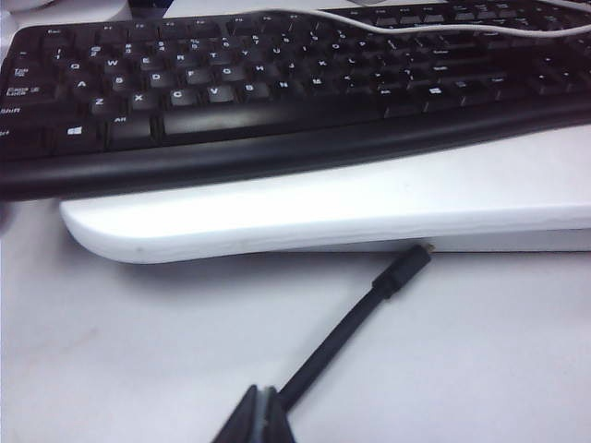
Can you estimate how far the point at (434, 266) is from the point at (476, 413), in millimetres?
My estimate is 81 mm.
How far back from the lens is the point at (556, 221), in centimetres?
About 19.7 cm.
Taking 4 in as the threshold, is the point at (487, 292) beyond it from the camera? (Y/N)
Y
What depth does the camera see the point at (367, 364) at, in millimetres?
About 196 mm from the camera.
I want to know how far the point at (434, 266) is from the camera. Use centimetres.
Roughly 23.8 cm.
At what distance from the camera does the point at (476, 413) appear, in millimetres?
Looks like 181 mm.
